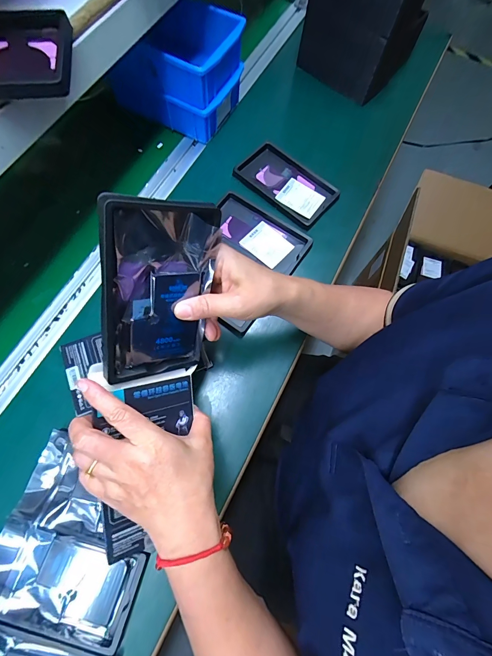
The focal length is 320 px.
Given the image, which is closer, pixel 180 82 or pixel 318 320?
pixel 318 320

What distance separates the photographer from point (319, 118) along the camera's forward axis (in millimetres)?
654

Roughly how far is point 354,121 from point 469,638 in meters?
0.77

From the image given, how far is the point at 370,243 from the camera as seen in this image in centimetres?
129.4

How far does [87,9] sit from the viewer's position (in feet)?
0.99

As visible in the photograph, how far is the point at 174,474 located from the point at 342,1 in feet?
1.93

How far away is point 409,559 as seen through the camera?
0.17m

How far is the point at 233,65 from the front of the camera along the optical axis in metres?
0.48

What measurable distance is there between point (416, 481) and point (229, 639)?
193 mm

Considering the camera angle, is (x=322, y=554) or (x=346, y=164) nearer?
(x=322, y=554)

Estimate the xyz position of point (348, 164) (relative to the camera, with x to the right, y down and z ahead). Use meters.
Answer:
(0.256, -0.407, 0.790)

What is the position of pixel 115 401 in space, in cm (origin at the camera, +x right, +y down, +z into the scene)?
(-11.0, 6.2, 26.8)

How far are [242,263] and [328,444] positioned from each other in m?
0.18

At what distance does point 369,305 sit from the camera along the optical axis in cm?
38.9

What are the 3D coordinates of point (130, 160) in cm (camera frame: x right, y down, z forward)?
(-24.8, -36.1, 68.3)

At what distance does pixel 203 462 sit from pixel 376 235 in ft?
4.07

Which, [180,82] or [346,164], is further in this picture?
[346,164]

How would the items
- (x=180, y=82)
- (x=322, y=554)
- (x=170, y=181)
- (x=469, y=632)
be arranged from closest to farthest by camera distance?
(x=469, y=632)
(x=322, y=554)
(x=180, y=82)
(x=170, y=181)

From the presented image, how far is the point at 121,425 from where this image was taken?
26.6cm

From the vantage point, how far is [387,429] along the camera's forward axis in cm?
23.7

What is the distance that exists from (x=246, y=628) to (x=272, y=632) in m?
0.03

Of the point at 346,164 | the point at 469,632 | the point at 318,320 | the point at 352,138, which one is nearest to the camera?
the point at 469,632

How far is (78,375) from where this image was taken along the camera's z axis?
0.40 meters
